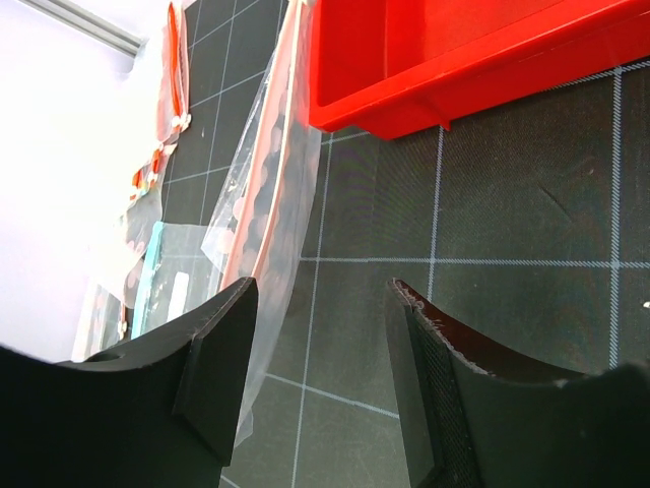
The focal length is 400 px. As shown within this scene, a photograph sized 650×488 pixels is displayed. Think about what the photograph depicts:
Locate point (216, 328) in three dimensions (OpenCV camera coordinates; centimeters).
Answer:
(-2.7, 2.1, 9.7)

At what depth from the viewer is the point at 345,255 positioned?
32.6cm

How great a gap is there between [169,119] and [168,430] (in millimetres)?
598

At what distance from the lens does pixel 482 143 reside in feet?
0.863

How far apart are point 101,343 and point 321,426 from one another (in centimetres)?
48.0

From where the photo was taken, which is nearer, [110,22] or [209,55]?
[209,55]

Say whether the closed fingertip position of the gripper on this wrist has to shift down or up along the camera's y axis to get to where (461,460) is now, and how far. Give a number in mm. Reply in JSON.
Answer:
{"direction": "down", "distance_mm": 21}

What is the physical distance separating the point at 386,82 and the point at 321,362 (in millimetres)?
217

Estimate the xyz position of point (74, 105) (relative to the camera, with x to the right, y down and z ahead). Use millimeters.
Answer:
(-462, -253, 721)

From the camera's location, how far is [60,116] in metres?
0.702

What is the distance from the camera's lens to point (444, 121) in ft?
0.866

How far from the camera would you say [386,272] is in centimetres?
29.7

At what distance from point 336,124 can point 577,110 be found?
0.141m

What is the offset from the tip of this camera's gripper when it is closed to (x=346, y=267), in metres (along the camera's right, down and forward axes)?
(0.019, 0.002, 0.174)

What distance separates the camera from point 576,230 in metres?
0.218

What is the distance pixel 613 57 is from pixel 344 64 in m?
0.164

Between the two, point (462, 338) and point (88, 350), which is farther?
point (88, 350)

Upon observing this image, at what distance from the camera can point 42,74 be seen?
69.0 cm

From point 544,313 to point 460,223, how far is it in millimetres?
76

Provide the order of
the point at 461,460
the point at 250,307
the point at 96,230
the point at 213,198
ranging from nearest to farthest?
the point at 461,460, the point at 250,307, the point at 213,198, the point at 96,230

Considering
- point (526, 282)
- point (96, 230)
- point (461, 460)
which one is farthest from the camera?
point (96, 230)

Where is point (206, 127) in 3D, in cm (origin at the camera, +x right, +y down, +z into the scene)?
(-15.8, -15.3, 52.4)

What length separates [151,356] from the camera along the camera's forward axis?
0.245 ft

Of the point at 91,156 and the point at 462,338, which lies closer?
the point at 462,338

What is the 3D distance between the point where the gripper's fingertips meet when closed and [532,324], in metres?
0.145

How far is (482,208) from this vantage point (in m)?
0.256

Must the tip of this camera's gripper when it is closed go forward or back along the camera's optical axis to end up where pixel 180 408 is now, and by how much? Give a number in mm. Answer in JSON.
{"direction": "back", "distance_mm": 76}
